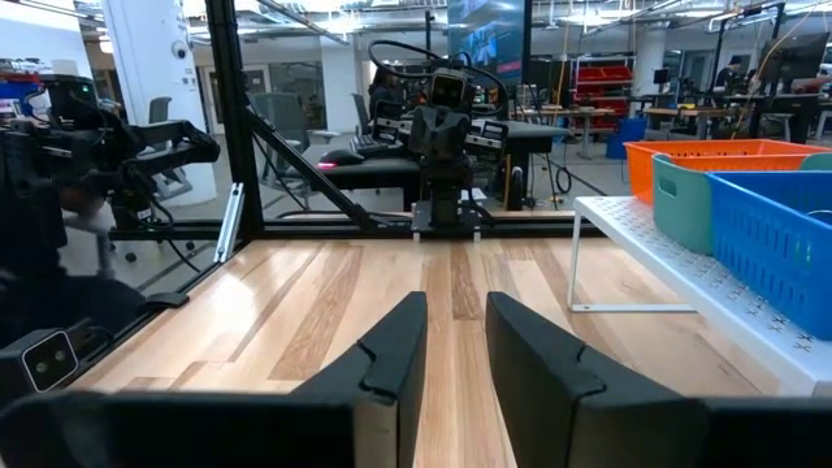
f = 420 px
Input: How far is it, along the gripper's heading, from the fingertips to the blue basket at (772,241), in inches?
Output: about 4.3 inches
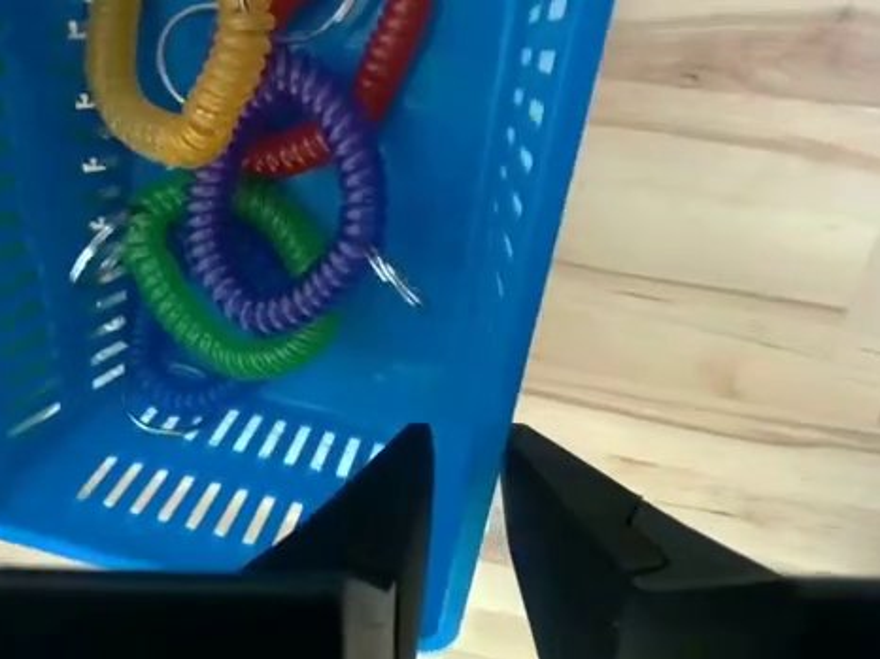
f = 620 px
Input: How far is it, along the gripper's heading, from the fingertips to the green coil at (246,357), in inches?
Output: about 2.9 inches
